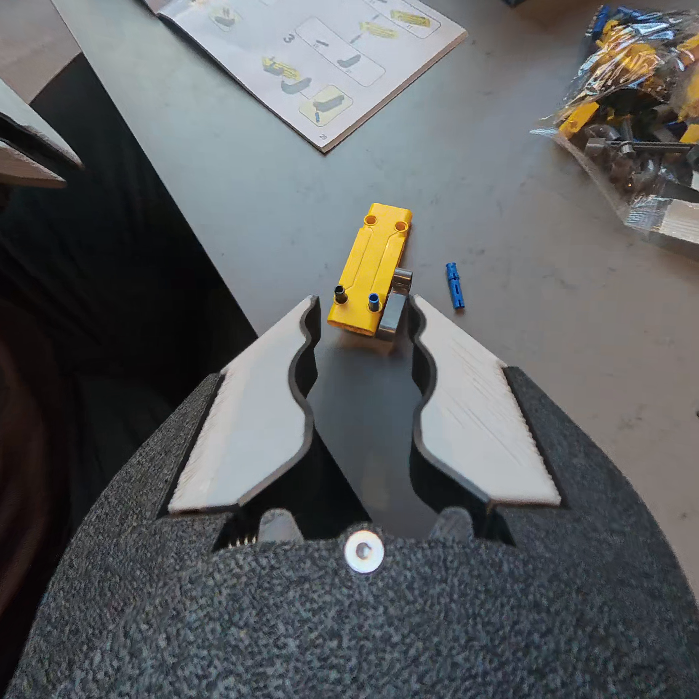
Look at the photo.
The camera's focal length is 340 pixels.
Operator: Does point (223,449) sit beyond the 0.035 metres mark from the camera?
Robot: Yes.
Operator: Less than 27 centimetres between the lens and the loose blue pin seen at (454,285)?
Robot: Yes.
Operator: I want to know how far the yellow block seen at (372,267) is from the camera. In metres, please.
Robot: About 0.16 metres.
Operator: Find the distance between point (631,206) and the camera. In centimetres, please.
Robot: About 16 centimetres.
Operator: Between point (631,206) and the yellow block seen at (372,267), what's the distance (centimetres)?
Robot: About 14 centimetres.
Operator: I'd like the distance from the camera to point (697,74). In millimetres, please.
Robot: About 152 millimetres.
